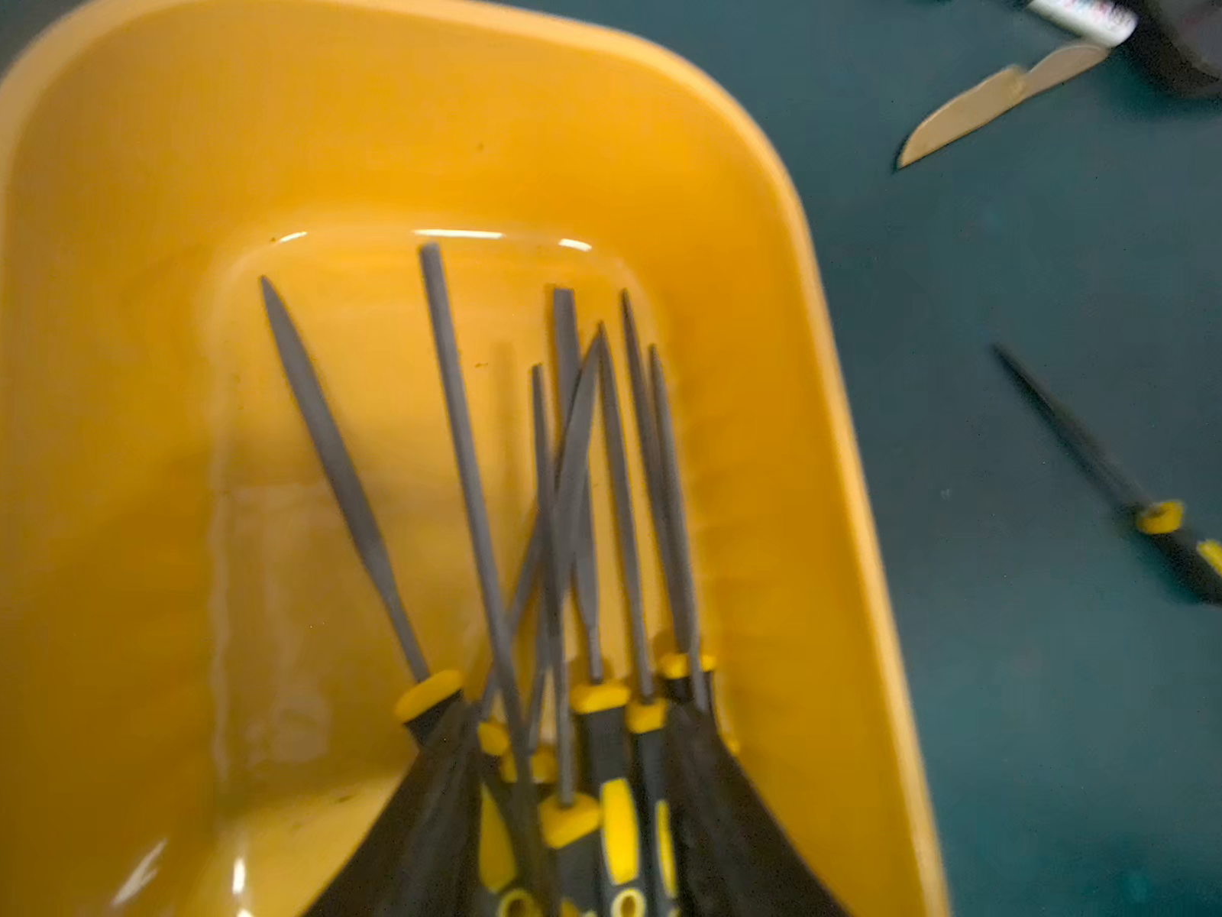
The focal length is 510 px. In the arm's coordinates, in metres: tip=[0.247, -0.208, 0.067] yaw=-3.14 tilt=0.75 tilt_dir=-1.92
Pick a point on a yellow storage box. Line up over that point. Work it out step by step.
Yellow storage box: pixel (89, 398)
Spot straight below the gripper: (523, 681)
Offset right in the image: about -0.094 m
Offset up in the image: about 0.060 m
Image right, in the arm's axes = (cos(yaw), sin(yaw)) = (cos(-3.14), sin(-3.14)) = (-1.000, -0.002)
Image up, in the arm's axes = (-sin(yaw), cos(yaw)) = (0.002, -1.000)
Move = offset right * image right + offset up * image up = -0.094 * (-1.000, -0.002) + 0.060 * (0.002, -1.000) = (0.094, -0.060) m
Target = tip + move = (0.247, -0.208) + (0.094, -0.060) = (0.341, -0.268) m
Distance to move = sqrt(0.094^2 + (-0.060)^2) = 0.112 m
Already lined up (within 0.02 m)? 0.112 >= 0.02, so no
